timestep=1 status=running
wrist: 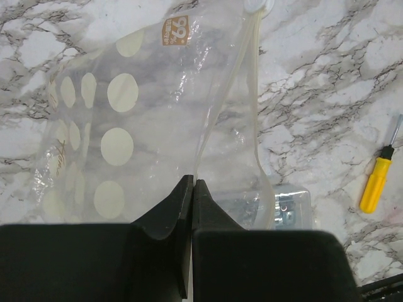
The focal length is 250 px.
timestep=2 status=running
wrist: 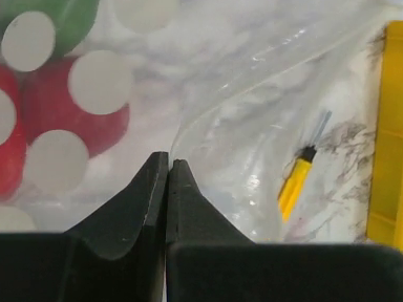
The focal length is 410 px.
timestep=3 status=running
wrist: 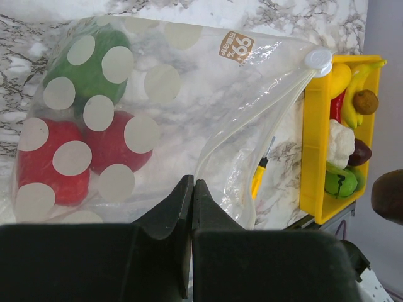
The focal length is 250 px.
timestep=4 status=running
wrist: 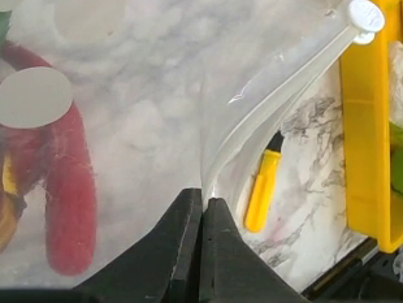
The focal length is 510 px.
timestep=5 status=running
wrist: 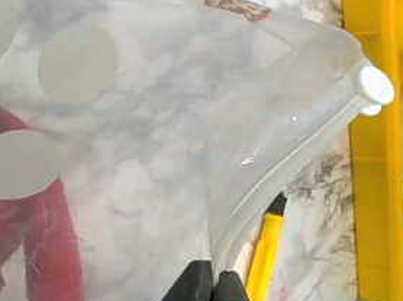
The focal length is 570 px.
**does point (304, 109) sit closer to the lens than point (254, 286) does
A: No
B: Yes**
B

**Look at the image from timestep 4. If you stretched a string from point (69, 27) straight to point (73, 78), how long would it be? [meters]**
0.022 metres.

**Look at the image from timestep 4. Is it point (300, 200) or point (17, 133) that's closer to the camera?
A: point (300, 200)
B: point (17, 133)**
B

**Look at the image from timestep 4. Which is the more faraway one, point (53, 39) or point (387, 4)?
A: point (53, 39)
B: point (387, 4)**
B

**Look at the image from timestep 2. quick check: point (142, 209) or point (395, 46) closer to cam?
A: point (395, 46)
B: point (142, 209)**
B

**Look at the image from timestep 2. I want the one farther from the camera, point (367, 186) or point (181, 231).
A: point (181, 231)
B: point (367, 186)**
B

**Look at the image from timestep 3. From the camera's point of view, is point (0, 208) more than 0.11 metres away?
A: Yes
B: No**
A

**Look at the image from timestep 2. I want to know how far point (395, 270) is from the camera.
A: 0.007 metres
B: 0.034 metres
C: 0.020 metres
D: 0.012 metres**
B

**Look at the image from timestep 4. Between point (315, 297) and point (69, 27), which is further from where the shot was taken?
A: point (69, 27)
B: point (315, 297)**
B

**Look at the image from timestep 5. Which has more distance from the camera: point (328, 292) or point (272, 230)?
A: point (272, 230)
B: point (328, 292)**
B

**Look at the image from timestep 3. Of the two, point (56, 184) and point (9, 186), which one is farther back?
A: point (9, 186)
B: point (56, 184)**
A

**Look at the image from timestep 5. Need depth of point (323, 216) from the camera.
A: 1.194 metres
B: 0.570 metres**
B

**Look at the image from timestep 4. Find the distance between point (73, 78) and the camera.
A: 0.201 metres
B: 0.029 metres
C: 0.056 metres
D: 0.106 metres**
A

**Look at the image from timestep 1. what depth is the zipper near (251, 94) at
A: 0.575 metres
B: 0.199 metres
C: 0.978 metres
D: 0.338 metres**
D

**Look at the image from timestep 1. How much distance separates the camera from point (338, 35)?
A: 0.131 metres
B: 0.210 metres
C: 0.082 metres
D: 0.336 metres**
D

